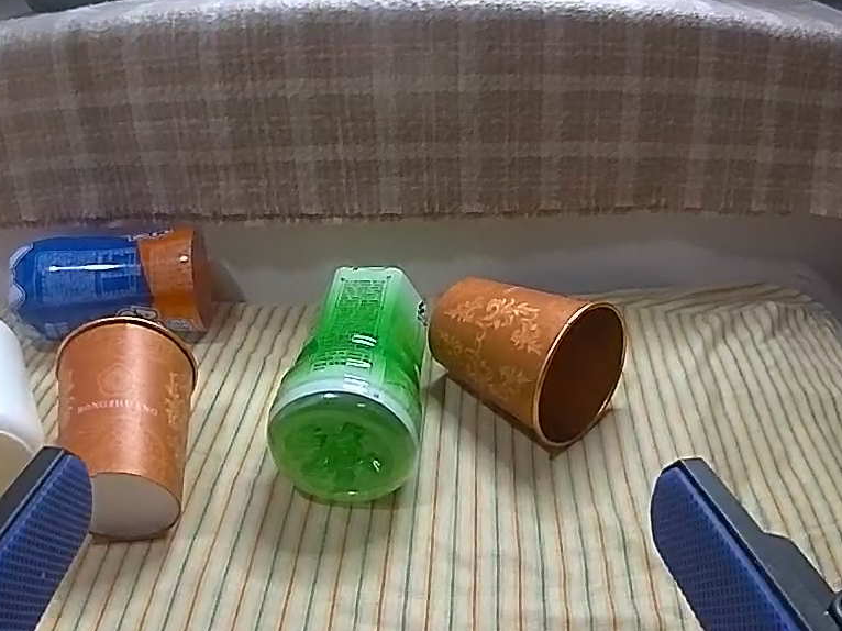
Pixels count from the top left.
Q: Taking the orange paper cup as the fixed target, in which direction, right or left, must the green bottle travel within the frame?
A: left
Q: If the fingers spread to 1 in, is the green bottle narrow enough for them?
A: no
